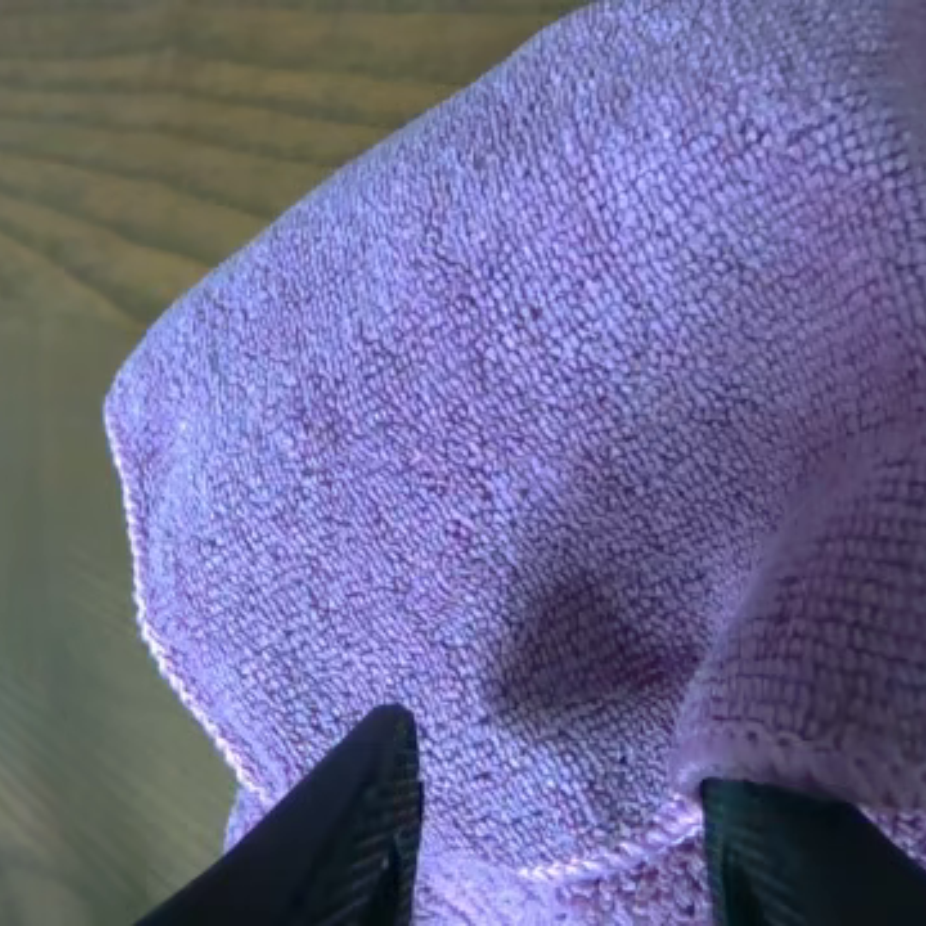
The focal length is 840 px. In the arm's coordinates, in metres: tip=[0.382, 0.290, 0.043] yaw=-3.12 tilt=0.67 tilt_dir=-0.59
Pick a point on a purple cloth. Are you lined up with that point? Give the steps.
Purple cloth: at (721, 435)
Where the gripper would land, going straight down: (626, 716)
Offset right in the image: about 0.011 m
Offset up in the image: about 0.037 m
Image right, in the arm's axes = (cos(yaw), sin(yaw)) = (cos(-3.12), sin(-3.12)) = (-1.000, -0.022)
Image up, in the arm's axes = (-sin(yaw), cos(yaw)) = (0.022, -1.000)
Move = offset right * image right + offset up * image up = 0.011 * (-1.000, -0.022) + 0.037 * (0.022, -1.000) = (-0.010, -0.037) m
New position = tip + move = (0.382, 0.290) + (-0.010, -0.037) = (0.372, 0.253) m
Length of the move = sqrt((-0.010)^2 + (-0.037)^2) = 0.038 m
Lined up (within 0.02 m)? 0.038 >= 0.02, so no
